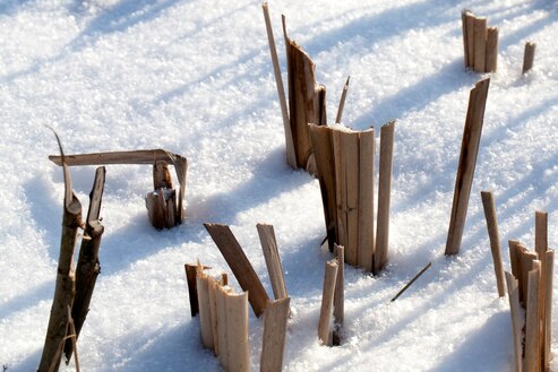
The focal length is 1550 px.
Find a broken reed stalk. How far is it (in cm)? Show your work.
Location: (87, 261)
Edges: (67, 361), (103, 166)
Apparent size = sqrt((103 - 67)**2 + (361 - 166)**2) = 198 px
True size ~ 13.5 cm
Distance = focal length * true size / apparent size = 1550 * 13.5 / 198 = 105.7 cm
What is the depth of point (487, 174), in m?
1.279
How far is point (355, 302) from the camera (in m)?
1.155
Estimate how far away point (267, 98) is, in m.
1.374
